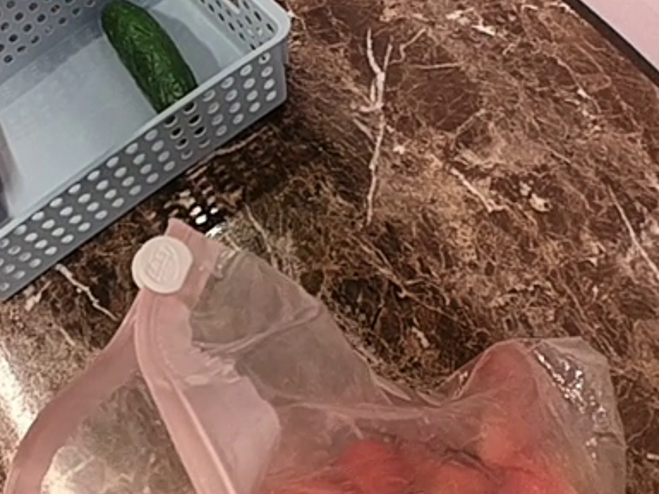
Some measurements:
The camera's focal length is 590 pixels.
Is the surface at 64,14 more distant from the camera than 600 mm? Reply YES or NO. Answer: NO.
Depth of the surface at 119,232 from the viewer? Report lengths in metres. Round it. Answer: 0.40 m.
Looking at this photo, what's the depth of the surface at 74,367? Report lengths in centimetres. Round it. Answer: 37 cm.
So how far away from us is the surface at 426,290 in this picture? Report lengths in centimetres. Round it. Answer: 39 cm.
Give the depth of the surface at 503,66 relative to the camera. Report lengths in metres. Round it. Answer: 0.45 m.
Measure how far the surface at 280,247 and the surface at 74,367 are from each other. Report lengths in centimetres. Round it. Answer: 17 cm.
